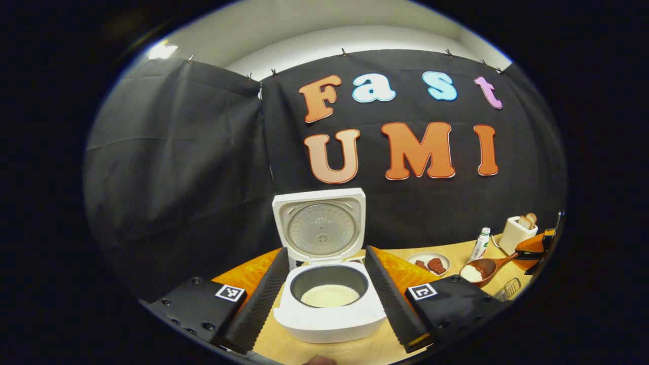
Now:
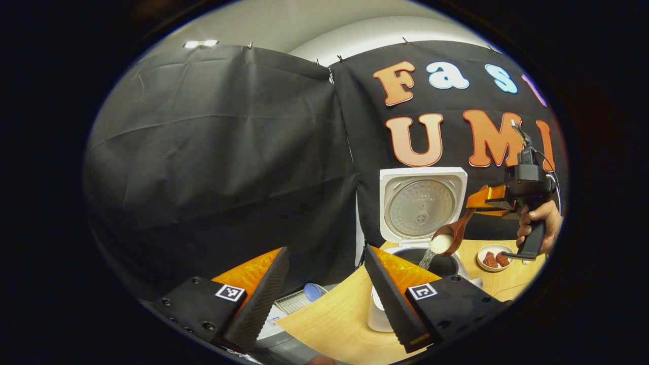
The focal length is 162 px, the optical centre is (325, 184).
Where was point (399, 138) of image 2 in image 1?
[316, 156]
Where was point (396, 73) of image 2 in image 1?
[321, 88]
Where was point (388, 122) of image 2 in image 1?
[306, 140]
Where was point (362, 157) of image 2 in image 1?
[282, 176]
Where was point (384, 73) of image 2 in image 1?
[309, 88]
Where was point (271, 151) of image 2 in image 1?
[187, 174]
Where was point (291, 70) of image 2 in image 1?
[219, 86]
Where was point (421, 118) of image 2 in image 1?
[337, 135]
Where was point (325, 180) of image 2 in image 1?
[243, 200]
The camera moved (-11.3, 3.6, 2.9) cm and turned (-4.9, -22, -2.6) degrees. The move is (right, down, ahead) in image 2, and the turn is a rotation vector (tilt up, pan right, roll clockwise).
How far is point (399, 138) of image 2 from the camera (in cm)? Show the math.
In image 1: (316, 156)
Lens distortion: too large to triangulate
Depth by eye ≈ 79.0 cm
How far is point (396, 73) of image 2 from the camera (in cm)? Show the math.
In image 1: (321, 88)
Lens distortion: too large to triangulate
Depth by eye ≈ 66.2 cm
